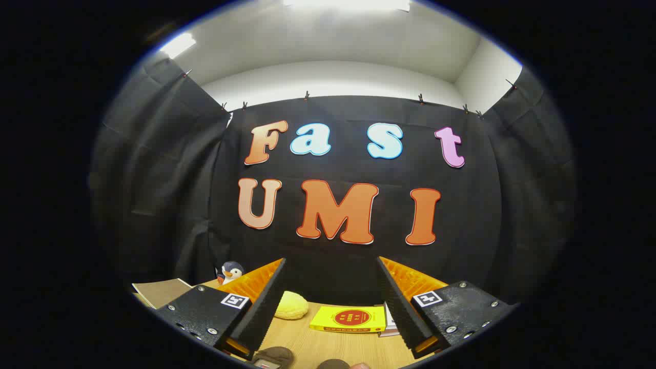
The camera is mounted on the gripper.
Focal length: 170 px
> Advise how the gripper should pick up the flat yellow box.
Grip it gently by its narrow sides
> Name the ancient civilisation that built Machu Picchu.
The Inca
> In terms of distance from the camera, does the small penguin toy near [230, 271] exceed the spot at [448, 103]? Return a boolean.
false
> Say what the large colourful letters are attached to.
The letters are on a black cloth backdrop.
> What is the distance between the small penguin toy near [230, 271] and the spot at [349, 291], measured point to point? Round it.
approx. 57cm
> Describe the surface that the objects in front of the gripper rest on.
A light wooden tabletop
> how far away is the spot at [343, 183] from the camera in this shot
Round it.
approx. 84cm
